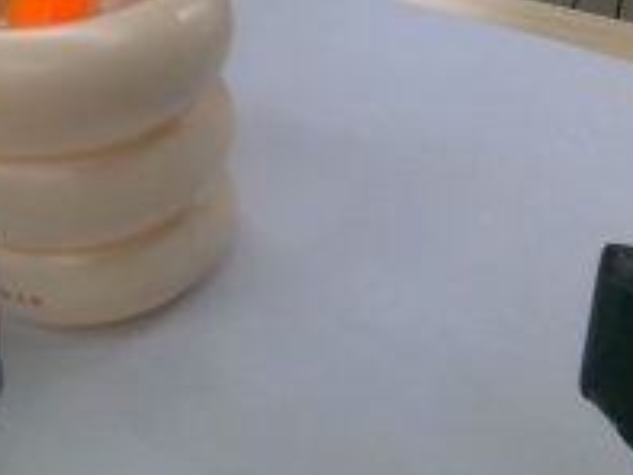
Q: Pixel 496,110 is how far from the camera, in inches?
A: 12.9 inches.
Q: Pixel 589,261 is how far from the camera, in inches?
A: 9.9 inches.
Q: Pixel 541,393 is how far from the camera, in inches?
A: 8.2 inches.
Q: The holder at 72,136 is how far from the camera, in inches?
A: 6.5 inches.
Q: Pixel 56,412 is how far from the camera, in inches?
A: 7.5 inches.
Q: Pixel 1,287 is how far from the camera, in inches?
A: 7.7 inches.
